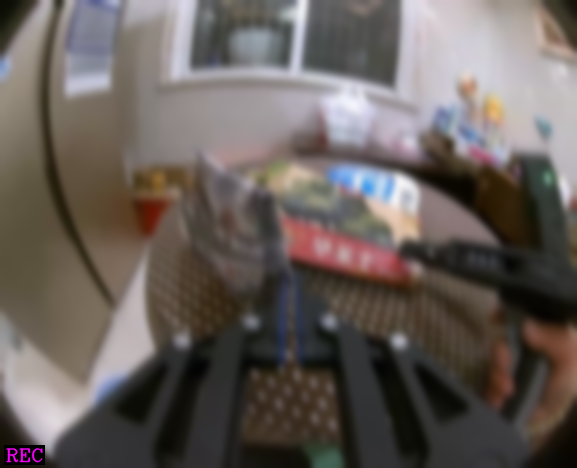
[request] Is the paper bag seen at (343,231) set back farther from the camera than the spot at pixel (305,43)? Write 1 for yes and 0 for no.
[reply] 0
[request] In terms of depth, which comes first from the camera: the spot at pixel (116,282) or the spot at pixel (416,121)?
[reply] The spot at pixel (116,282).
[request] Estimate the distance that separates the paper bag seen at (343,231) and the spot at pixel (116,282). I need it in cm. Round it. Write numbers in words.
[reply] One hundred six centimetres.
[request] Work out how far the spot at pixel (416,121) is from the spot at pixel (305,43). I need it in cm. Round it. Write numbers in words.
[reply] Eighty-two centimetres.
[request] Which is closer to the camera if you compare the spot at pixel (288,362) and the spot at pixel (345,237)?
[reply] The spot at pixel (288,362).
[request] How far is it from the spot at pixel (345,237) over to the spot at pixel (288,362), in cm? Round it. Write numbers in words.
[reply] Eleven centimetres.
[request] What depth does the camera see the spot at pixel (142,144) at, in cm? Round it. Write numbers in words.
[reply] One hundred eleven centimetres.
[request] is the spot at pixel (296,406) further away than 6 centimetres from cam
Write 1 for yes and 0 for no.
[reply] 1
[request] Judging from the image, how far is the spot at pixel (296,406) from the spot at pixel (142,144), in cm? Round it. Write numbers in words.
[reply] One hundred fifty centimetres.
